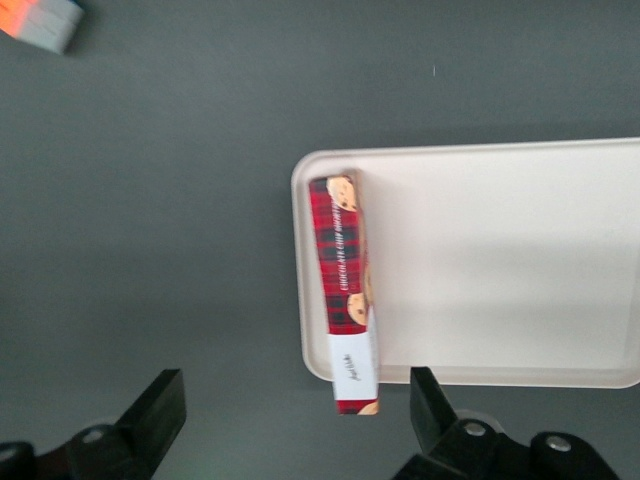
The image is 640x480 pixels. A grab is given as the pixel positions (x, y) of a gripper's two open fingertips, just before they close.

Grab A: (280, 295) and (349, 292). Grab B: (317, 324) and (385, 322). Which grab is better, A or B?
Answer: B

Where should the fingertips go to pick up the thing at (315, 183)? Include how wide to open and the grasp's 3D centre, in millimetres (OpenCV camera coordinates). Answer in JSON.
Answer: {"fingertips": [[317, 297], [377, 293]], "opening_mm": 58, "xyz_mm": [24, 49, 377]}

